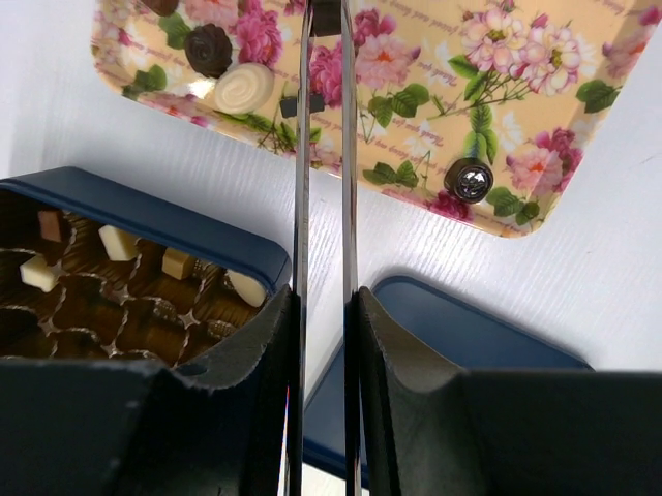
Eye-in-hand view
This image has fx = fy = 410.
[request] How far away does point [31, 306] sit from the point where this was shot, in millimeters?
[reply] 266
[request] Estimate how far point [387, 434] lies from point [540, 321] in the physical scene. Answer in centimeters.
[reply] 26.6
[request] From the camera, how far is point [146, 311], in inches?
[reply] 11.3
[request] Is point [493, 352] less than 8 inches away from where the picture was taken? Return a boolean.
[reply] false
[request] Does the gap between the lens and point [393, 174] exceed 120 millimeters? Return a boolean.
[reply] true
